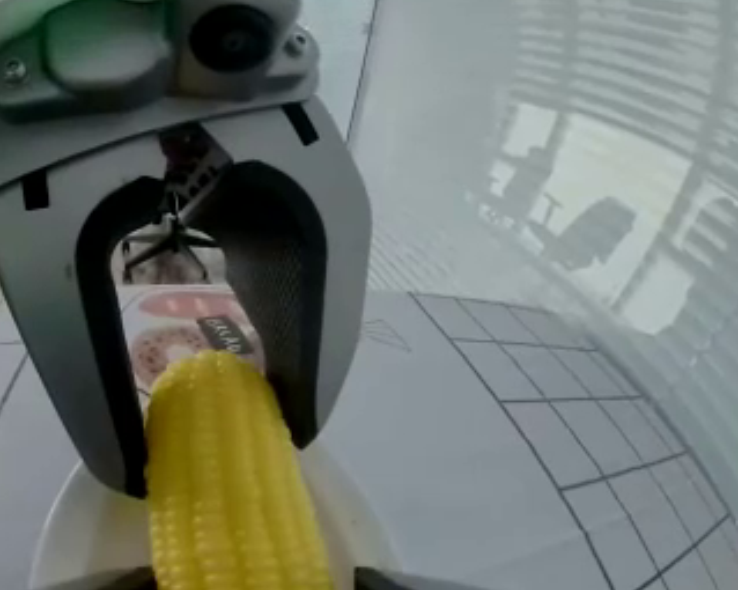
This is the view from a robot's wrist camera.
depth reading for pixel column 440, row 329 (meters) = 0.292
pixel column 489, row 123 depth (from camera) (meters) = 0.576
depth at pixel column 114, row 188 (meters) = 0.069
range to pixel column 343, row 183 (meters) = 0.106
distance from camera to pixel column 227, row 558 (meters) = 0.072
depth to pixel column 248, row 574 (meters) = 0.071
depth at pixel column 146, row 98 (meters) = 0.068
